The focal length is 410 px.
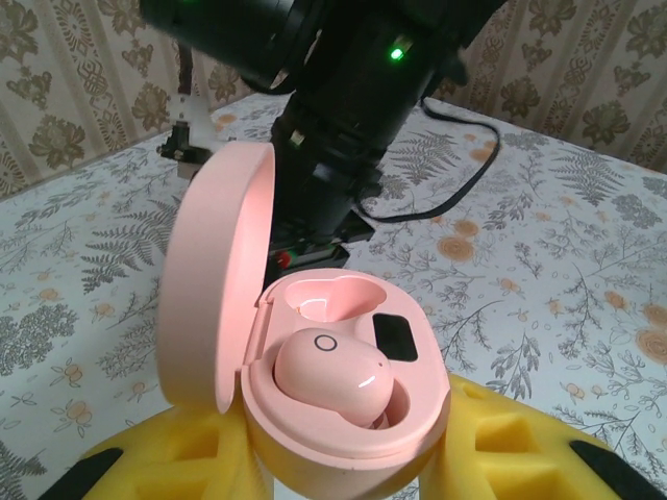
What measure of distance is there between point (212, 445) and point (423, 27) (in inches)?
6.42

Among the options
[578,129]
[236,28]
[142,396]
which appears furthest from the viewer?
[578,129]

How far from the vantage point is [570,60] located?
63.0 cm

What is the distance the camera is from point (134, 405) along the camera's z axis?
30.2 centimetres

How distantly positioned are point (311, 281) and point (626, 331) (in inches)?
15.46

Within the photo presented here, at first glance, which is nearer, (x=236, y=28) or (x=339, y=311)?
(x=339, y=311)

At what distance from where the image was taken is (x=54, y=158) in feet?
1.730

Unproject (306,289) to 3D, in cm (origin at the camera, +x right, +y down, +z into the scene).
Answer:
(-0.8, 1.0, 10.3)

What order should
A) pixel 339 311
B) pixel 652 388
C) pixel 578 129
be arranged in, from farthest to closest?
pixel 578 129
pixel 652 388
pixel 339 311

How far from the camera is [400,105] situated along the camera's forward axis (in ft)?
0.611

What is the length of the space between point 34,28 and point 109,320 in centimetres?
35.5

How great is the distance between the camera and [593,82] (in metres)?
0.627

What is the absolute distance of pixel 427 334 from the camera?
0.088m

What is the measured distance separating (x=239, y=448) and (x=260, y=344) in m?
0.021

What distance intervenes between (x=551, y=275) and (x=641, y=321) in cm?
8.7

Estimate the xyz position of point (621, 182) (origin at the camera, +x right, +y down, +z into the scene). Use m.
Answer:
(0.396, -0.094, 0.559)

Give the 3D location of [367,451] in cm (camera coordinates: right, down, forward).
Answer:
(0.5, 3.0, 6.0)

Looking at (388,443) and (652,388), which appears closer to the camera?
(388,443)

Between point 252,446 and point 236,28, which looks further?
point 236,28

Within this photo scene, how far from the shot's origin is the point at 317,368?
0.067m

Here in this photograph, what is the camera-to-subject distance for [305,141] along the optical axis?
192 mm

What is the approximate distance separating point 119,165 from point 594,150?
737 millimetres

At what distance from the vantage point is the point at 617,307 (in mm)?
395
